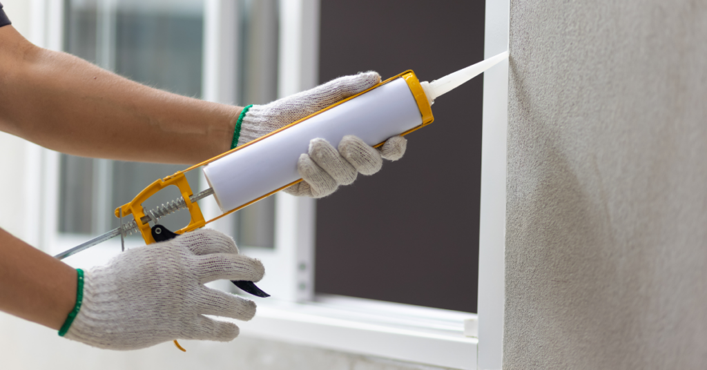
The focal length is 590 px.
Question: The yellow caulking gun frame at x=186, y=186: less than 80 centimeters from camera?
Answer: Yep

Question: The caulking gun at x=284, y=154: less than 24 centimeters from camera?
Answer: Nope

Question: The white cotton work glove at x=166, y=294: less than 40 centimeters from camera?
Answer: Nope

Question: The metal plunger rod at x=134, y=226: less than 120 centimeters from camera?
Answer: Yep

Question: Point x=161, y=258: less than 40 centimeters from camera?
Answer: Nope

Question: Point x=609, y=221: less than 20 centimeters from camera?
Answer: Nope

